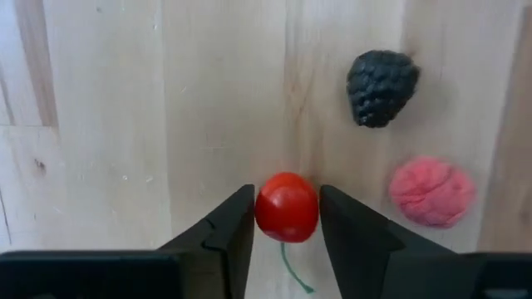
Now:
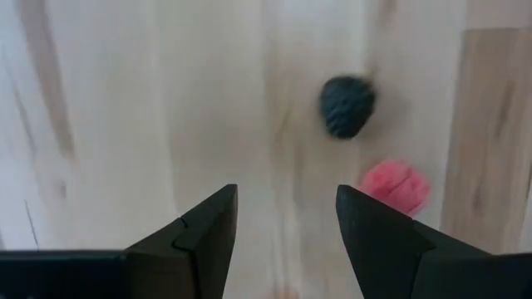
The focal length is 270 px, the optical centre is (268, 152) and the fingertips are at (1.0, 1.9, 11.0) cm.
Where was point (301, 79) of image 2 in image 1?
[328, 54]
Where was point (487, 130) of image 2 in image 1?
out of view
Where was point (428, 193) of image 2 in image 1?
[474, 199]
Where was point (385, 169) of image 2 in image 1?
[421, 166]
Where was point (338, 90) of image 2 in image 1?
[374, 65]
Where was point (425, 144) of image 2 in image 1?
[469, 140]
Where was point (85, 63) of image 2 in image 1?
[75, 22]
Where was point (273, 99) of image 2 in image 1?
[292, 76]
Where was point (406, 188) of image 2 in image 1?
[446, 190]
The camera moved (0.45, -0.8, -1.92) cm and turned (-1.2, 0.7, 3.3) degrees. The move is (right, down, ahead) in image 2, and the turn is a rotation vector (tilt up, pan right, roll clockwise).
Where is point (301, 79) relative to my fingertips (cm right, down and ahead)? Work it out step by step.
Same point in image 1: (328, 54)
Lens distortion: small
With the camera's turn undone = (328, 54) rotated by (1.2, -0.7, -3.3) degrees = (319, 45)
Shift in y = 45 − 79 = -34 px
Pixels from centre = 45 − 152 = -107 px
Depth = (focal length × move down − pixels from centre × move ahead) / shift = (270 × (-0.8) − (-107) × (-1.92)) / (-34) = (-216 − 205.44) / (-34) = -421.44 / (-34) = 12.4 cm
Right of the camera = (x − centre x) × depth / focal length = (301 − 268) × 12.4 / 270 = 1.5 cm
Down from the camera = (y − centre y) × depth / focal length = (79 − 152) × 12.4 / 270 = -3.4 cm
From the fingertips = (right, down, depth) − fingertips = (1.5, -3.4, 12.4) − (1.0, 1.9, 11.0) = (0.5, -5.3, 1.4) cm
Between the fingers? no
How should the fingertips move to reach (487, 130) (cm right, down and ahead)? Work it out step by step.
Same point in image 1: out of view, so can't triangulate
Depth ≈ 12.9 cm
Right of the camera = (x − centre x) × depth / focal length = (487 − 268) × 12.9 / 270 = 10.5 cm
Down from the camera = (y − centre y) × depth / focal length = (130 − 152) × 12.9 / 270 = -1.1 cm
From the fingertips = (right, down, depth) − fingertips = (10.5, -1.1, 12.9) − (1.0, 1.9, 11.0) = (9.5, -3.0, 1.9) cm
Between the fingers? no
